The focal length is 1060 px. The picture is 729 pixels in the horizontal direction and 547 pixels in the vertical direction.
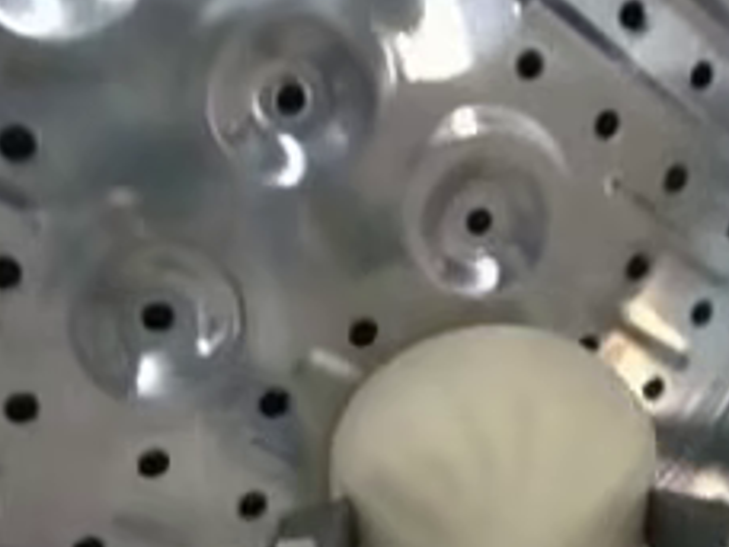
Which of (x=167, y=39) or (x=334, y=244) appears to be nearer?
(x=167, y=39)

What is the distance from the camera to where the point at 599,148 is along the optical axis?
0.237 meters

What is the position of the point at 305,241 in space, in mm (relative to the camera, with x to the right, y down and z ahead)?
(-12, -7, 222)

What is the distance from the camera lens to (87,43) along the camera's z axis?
0.650 ft

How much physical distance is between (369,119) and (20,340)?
8.1 centimetres

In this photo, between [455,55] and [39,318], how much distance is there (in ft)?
0.324

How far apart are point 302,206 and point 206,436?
0.175 feet

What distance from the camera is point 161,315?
0.220 m

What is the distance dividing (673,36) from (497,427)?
0.097 metres

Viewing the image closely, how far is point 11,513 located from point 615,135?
153 millimetres

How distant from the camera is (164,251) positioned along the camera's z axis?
214 mm

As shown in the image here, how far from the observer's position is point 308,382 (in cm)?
23.1

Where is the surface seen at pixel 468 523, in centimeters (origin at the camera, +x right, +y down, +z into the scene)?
(2.3, 5.3, 22.4)

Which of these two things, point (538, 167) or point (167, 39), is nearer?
point (167, 39)

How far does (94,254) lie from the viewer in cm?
21.0

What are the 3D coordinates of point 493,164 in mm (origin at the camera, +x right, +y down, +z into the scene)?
(29, -24, 230)

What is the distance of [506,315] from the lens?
0.795ft

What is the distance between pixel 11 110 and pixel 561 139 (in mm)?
114

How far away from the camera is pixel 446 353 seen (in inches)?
9.32

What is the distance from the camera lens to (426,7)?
21.6 centimetres
